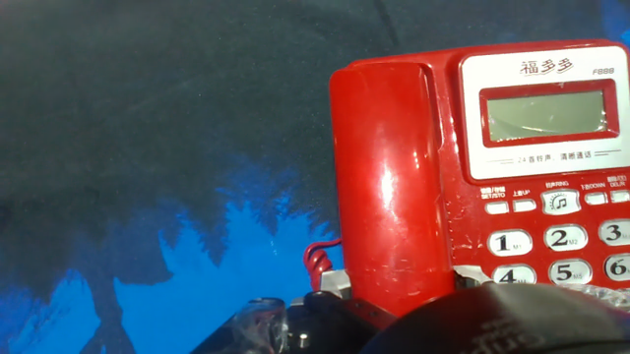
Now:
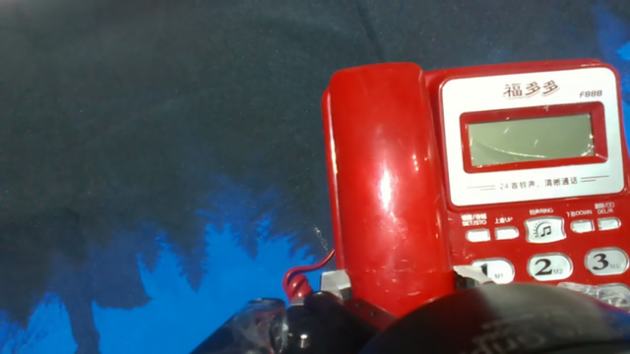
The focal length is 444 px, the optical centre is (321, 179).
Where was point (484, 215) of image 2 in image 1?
[503, 188]
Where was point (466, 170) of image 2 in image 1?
[485, 145]
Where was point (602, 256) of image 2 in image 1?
[615, 227]
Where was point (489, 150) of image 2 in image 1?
[507, 126]
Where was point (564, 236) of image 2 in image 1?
[579, 208]
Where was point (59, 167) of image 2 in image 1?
[78, 146]
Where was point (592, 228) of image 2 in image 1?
[605, 200]
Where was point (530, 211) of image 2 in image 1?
[546, 184]
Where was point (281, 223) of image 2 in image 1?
[299, 201]
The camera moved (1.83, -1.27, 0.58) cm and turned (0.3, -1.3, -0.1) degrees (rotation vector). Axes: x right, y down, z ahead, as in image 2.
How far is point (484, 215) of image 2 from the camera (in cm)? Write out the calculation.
In image 1: (503, 188)
Lens distortion: small
Without the rotation = (503, 188) rotated by (-0.3, 1.3, 0.1) degrees = (515, 191)
Parallax in x = 515 - 484 = 31 px
Pixels from centre = 515 - 321 = 194 px
Depth = (focal length × move right - pixels from centre × move ahead) / parallax = (444 × 1.83 - 194 × 0.58) / 31 = (812.52 - 112.52) / 31 = 700 / 31 = 22.6 cm
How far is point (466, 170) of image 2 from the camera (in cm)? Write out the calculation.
In image 1: (485, 145)
Lens distortion: small
Without the rotation = (485, 145) rotated by (-0.3, 1.3, 0.1) degrees = (497, 147)
Parallax in x = 497 - 466 = 31 px
Pixels from centre = 497 - 321 = 176 px
Depth = (focal length × move right - pixels from centre × move ahead) / parallax = (444 × 1.83 - 176 × 0.58) / 31 = (812.52 - 102.08) / 31 = 710.44 / 31 = 22.9 cm
